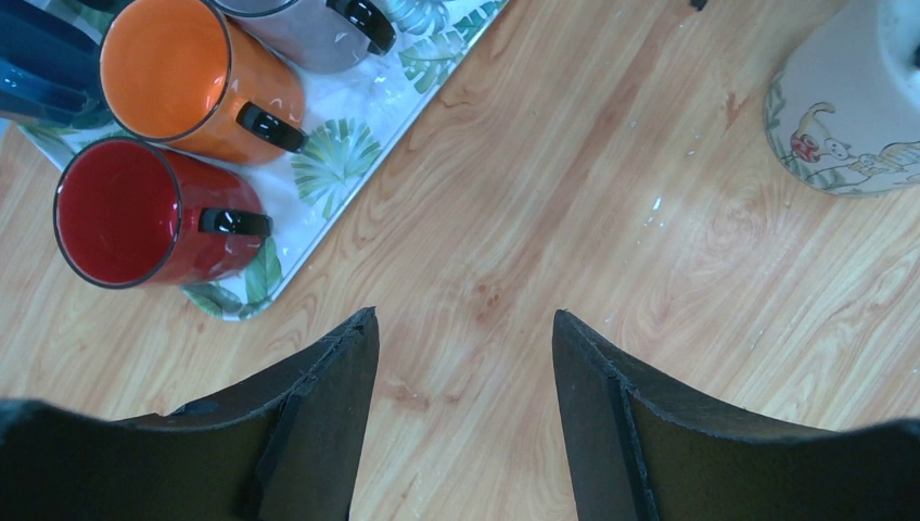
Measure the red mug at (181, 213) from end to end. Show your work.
Physical size ~ 12.0 cm
Edge pixels: (54, 213), (263, 213)
Apparent size = 263 - 54 = 209 px
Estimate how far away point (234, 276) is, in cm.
34.8
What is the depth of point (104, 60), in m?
0.268
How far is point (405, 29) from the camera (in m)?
0.326
